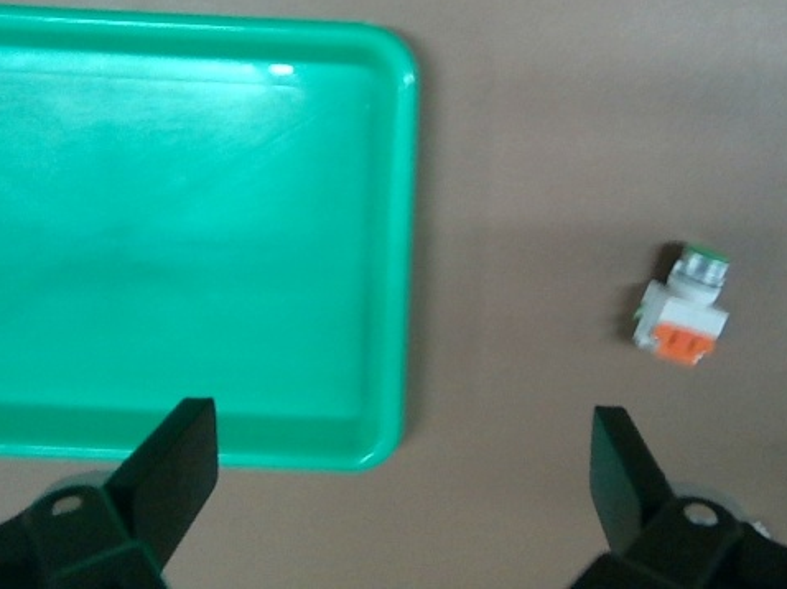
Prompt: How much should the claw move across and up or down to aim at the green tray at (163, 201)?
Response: left 14.7 centimeters, up 4.5 centimeters

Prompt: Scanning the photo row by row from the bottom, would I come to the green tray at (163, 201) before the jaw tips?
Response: no

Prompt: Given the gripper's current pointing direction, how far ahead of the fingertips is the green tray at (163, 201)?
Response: about 19.6 centimeters

